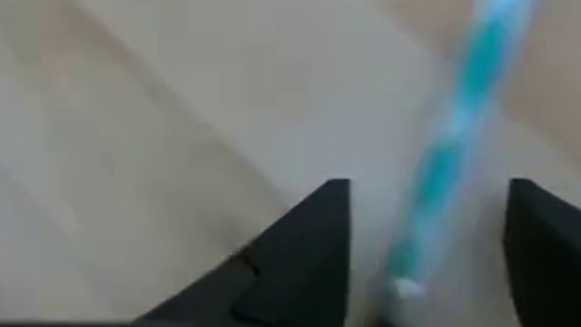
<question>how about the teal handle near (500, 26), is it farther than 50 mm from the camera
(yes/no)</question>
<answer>yes</answer>
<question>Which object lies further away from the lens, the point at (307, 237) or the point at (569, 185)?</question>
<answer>point at (569, 185)</answer>
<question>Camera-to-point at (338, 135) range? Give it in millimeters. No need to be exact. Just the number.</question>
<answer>118</answer>
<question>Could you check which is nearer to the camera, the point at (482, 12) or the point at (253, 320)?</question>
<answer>point at (253, 320)</answer>
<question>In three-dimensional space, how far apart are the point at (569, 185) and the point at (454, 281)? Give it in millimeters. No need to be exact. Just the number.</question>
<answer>30</answer>
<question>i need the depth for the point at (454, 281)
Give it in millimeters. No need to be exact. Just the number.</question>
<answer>110</answer>
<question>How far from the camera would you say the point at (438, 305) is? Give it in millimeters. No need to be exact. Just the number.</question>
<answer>109</answer>
